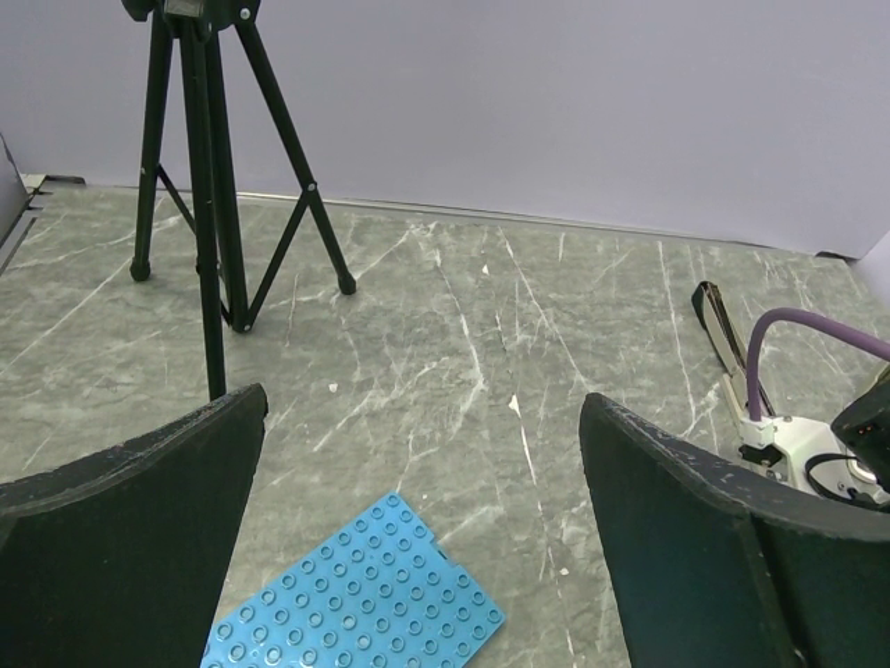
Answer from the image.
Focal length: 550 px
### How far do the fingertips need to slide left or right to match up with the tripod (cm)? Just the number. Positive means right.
-13.7

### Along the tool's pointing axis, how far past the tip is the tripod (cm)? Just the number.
24.3

